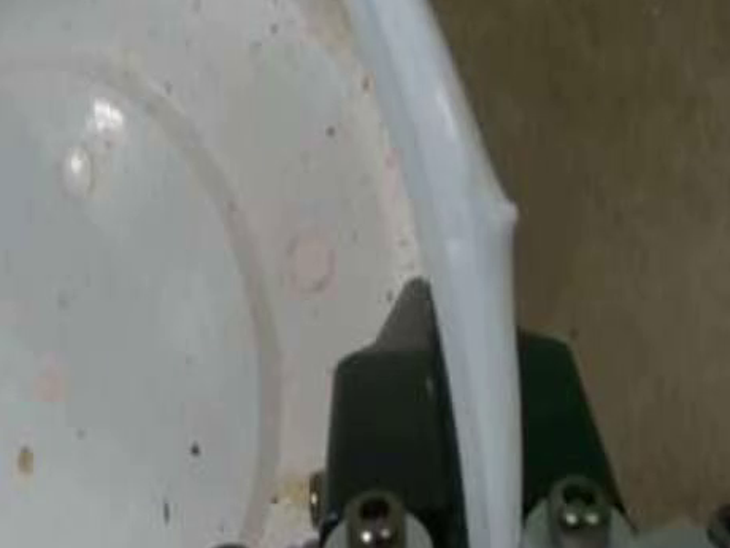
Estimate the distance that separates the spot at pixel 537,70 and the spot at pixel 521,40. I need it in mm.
23 millimetres
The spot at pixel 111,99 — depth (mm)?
192 millimetres
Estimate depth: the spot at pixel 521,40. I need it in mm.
629 millimetres
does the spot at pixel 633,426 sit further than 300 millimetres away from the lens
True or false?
true
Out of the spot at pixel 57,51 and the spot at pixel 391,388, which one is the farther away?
the spot at pixel 57,51
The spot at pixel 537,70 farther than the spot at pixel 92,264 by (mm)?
430 millimetres
